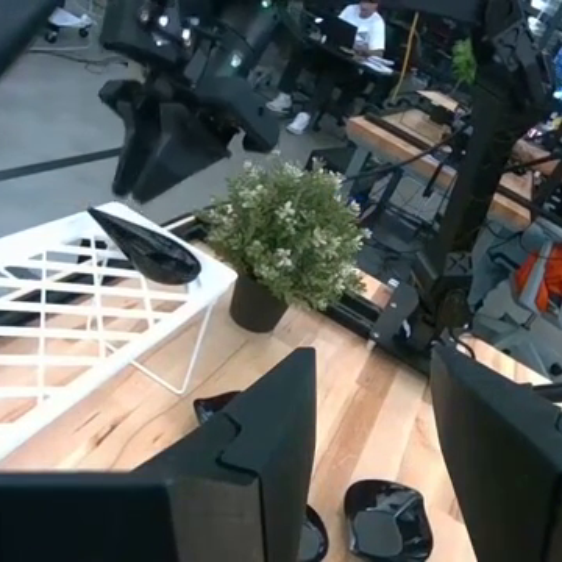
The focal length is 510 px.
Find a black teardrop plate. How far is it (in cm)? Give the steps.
Pixel: (163, 259)
Edge pixels: (105, 231), (197, 277)
Size in pixels = √((197 − 105)² + (277 − 231)²) = 103 px
Real size ≈ 8.2 cm
Depth = focal length × real size / size in pixels = 510 × 8.2 / 103 = 40.6 cm
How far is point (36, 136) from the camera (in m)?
2.67
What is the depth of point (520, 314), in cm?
278.2
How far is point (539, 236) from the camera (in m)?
2.10
